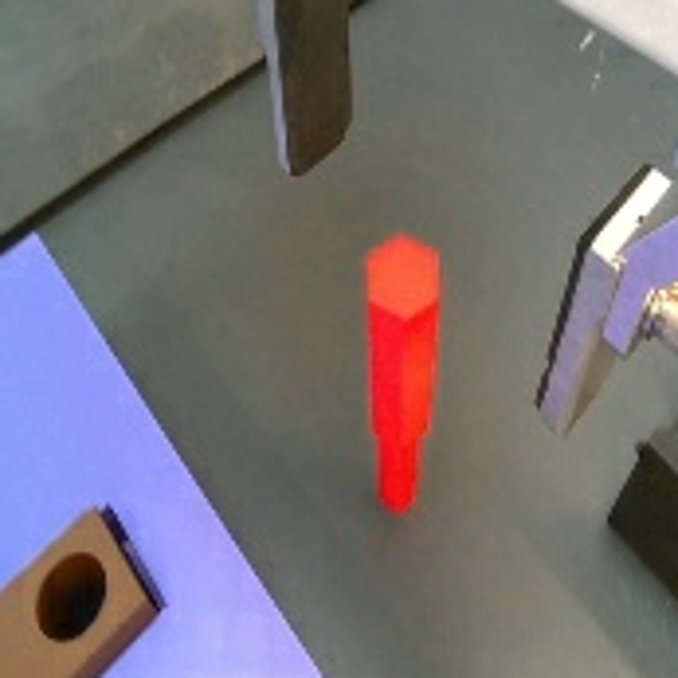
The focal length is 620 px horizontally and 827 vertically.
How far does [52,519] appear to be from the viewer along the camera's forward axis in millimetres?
195

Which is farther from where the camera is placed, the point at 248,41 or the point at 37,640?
the point at 248,41

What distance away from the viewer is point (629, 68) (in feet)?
1.195

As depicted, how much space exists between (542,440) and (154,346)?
0.582ft

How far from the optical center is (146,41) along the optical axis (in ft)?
1.128

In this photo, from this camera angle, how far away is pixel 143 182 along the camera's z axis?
13.42 inches

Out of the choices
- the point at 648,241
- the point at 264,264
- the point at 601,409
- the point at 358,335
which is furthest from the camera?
the point at 264,264

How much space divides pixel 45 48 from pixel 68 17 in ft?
0.056

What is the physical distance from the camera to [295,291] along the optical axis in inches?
11.81

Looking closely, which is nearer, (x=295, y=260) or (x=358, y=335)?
(x=358, y=335)

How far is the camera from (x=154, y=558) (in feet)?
0.612

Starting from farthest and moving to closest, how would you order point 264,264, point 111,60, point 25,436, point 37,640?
point 111,60, point 264,264, point 25,436, point 37,640

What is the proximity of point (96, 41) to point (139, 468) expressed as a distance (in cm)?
20.7

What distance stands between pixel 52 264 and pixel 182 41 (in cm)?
15.1

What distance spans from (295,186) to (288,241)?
0.030m

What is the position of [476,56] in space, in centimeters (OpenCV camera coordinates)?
(8.4, -13.0, 37.6)

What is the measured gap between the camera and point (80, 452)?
20.5 cm

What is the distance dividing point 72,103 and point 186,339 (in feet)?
0.388

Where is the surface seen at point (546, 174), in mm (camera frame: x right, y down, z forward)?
(112, -67, 327)

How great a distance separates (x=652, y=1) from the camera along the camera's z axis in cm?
6.5

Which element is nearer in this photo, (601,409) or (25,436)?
(25,436)

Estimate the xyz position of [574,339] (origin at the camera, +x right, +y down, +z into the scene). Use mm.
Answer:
(47, 0, 120)

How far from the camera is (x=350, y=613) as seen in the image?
22.8 centimetres
